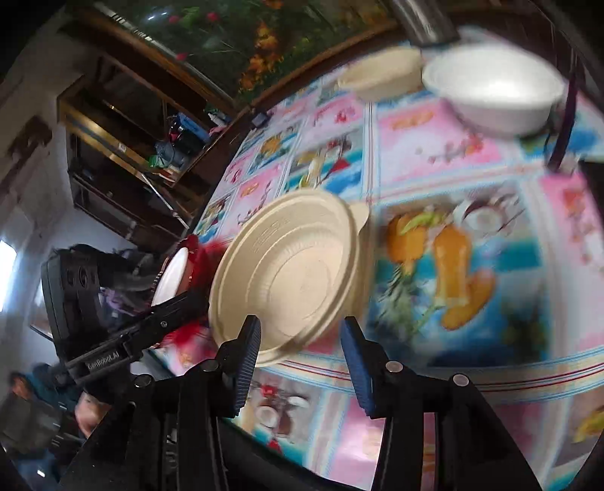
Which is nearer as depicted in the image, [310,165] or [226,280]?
[226,280]

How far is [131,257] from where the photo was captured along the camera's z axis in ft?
9.222

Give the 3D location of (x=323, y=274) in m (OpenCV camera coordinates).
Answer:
(0.020, 0.011, 0.188)

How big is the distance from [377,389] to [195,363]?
266mm

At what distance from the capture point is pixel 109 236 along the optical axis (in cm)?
352.2

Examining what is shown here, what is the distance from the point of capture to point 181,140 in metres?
1.525

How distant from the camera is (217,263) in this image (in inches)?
13.77

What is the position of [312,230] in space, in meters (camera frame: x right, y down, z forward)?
(0.013, -0.026, 0.204)

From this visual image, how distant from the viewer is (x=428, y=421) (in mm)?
92

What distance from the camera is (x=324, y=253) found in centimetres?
19.4

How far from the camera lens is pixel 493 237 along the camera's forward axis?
113 millimetres

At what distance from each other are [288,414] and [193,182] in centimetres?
235.6

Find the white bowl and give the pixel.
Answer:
(495, 91)

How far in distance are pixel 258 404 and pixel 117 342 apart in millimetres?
124

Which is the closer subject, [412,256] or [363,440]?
[363,440]

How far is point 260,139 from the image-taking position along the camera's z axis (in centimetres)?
53.9

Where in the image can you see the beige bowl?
[381,74]

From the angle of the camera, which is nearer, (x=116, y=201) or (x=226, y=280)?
(x=226, y=280)

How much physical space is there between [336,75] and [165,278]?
0.625 m
